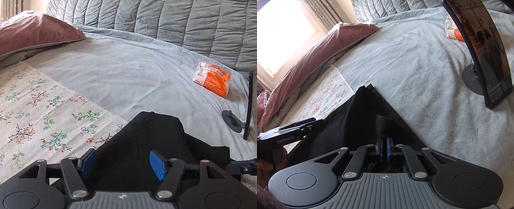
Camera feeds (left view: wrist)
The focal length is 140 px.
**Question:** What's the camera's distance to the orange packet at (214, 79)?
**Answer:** It's roughly 41.0 centimetres from the lens.

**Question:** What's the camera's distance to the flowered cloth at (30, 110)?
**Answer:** It's roughly 24.5 centimetres from the lens.

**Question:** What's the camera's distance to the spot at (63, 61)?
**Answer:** It's roughly 44.7 centimetres from the lens.

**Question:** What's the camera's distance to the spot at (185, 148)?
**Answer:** It's roughly 20.0 centimetres from the lens.

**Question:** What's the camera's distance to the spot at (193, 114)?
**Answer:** It's roughly 30.5 centimetres from the lens.

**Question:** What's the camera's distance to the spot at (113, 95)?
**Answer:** It's roughly 32.4 centimetres from the lens.

